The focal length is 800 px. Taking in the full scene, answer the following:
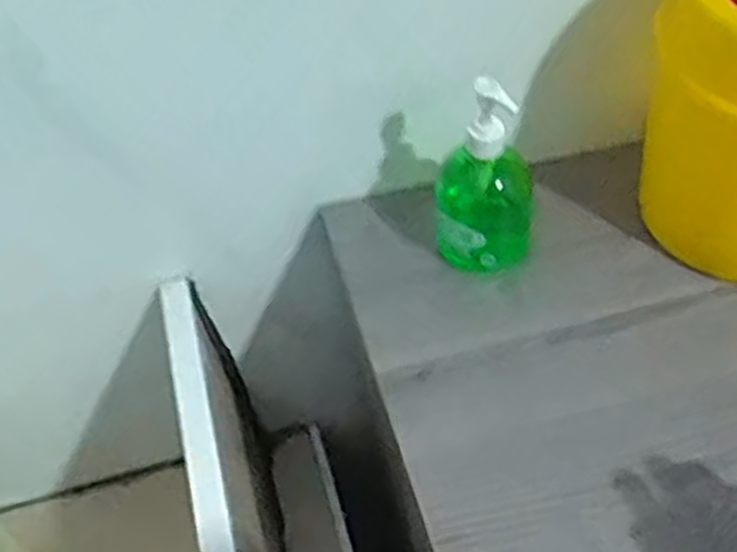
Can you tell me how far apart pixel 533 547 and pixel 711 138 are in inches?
13.65

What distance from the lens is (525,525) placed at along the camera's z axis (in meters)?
0.57

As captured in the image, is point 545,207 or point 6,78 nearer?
point 6,78

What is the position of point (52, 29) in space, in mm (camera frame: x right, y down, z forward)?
(-213, -167, 654)

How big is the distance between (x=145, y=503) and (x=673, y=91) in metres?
0.80

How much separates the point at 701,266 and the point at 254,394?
555mm

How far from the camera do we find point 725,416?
23.92 inches

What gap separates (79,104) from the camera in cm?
69.3

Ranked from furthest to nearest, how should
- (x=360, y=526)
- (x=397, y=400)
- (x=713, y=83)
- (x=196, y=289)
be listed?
(x=360, y=526), (x=196, y=289), (x=397, y=400), (x=713, y=83)

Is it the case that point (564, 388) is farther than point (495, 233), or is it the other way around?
point (495, 233)

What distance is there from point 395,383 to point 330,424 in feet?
1.29

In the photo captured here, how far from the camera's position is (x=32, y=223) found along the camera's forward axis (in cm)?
78.2

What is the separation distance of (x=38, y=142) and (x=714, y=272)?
23.09 inches

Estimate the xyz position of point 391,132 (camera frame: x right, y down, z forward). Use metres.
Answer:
(0.026, -0.128, 0.776)

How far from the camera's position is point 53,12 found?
2.128 ft

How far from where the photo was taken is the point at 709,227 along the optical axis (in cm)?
69.5

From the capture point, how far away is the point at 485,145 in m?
0.68

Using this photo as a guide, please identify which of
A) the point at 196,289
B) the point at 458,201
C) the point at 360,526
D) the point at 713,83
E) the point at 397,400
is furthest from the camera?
the point at 360,526

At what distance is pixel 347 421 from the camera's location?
3.381 ft

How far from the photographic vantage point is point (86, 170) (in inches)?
29.21

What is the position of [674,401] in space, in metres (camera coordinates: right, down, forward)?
(0.250, 0.101, 0.622)

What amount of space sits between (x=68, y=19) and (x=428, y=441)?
0.40 m

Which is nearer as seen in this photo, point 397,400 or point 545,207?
point 397,400
